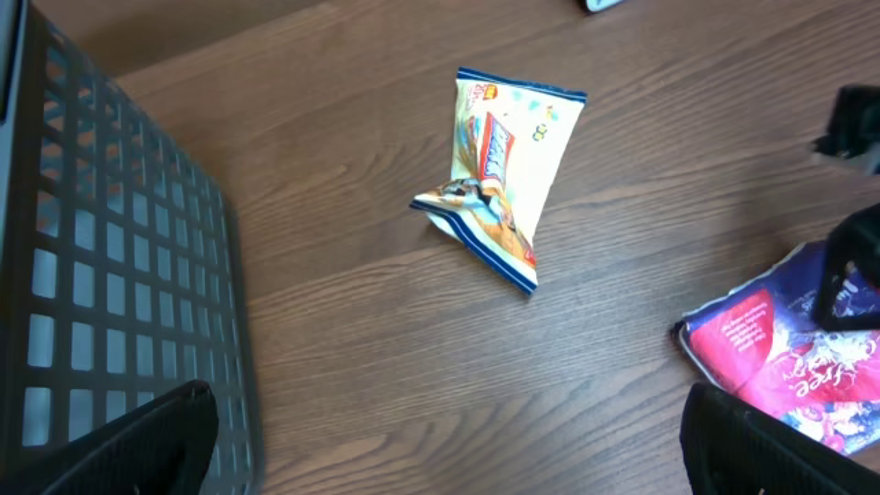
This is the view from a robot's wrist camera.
Q: What is the depth gap between the gripper fingertips and the grey basket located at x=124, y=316, along the approach direction only? Roughly is fine. Write numbers in words.
A: One hundred fifty-seven millimetres.
Q: Check: the grey basket lies to the left of the end effector? Return a boolean.
A: True
